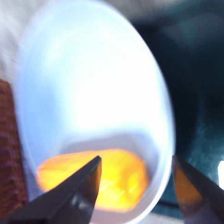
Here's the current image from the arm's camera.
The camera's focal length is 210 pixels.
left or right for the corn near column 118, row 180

Should be left.

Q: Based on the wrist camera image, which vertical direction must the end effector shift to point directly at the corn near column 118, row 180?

Direction: down.

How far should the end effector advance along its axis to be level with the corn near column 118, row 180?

Something like 0.021 metres.

